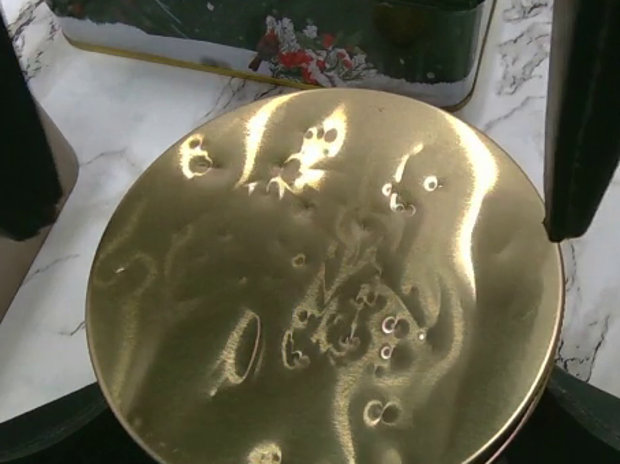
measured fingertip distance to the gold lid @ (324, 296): 6.3cm
